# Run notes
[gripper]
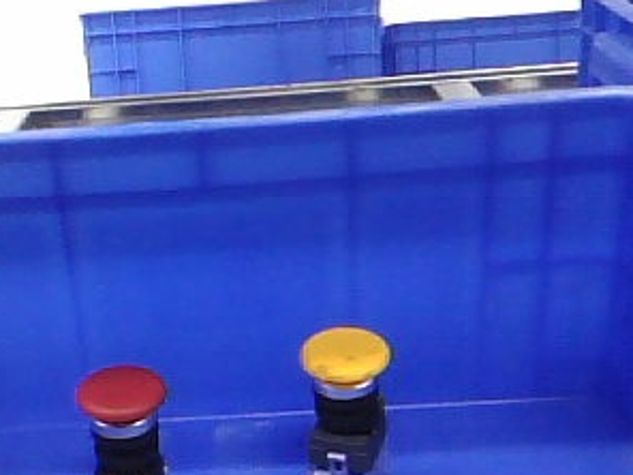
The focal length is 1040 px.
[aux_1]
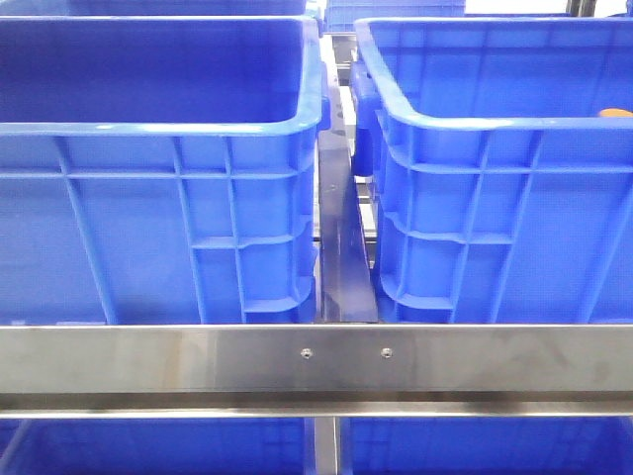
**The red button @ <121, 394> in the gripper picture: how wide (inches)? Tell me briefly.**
The true width of the red button @ <121, 394> in the gripper picture is 1.5 inches.

